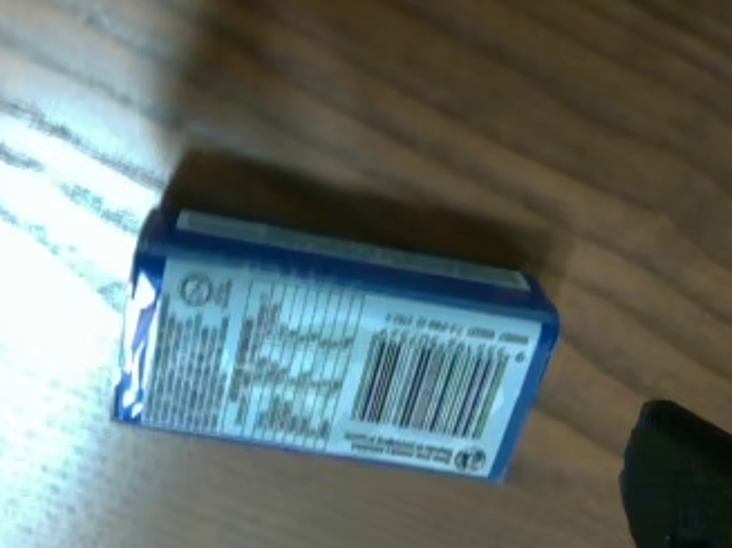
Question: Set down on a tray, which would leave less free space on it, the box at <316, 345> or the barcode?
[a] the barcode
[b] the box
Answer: b

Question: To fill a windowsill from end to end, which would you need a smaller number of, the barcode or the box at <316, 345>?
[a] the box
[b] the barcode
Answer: a

